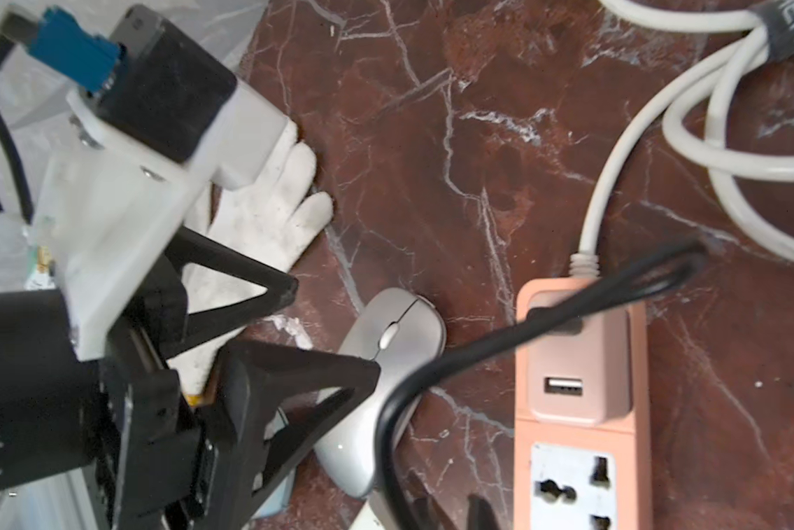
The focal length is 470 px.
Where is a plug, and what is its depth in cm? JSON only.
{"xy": [581, 355], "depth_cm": 18.9}
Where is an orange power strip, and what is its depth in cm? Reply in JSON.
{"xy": [581, 468], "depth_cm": 18.6}
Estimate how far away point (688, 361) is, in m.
0.200
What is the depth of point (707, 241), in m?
0.203
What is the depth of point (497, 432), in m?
0.237
